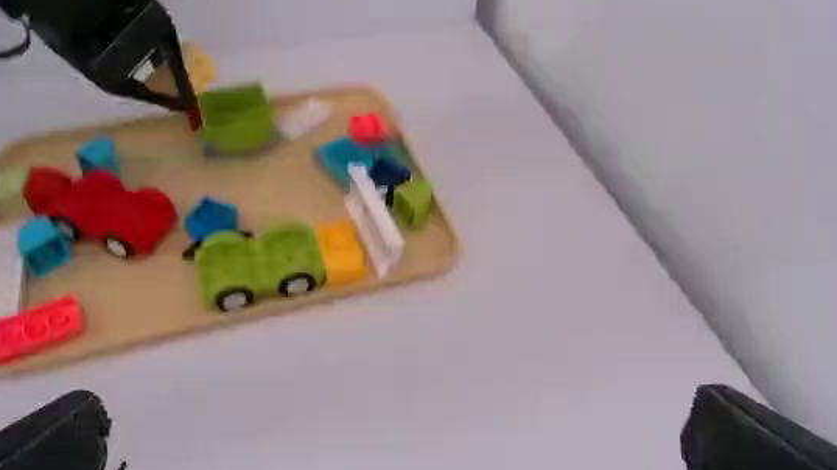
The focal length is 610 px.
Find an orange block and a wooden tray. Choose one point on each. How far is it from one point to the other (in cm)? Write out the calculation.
Orange block: pixel (341, 251), depth: about 49.4 cm
Wooden tray: pixel (207, 302), depth: about 45.5 cm
Offset across the image: about 10.3 cm
Depth offset = 49.4 - 45.5 = 3.9 cm
Straight-line distance = sqrt(offset across the image^2 + depth offset^2) = sqrt(10.3^2 + 3.9^2) = 11.0 cm
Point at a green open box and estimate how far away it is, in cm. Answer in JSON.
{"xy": [238, 119], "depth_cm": 58.2}
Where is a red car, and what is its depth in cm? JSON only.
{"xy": [108, 213], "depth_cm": 49.4}
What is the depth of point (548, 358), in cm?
45.7
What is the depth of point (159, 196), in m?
0.512
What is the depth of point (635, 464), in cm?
40.2
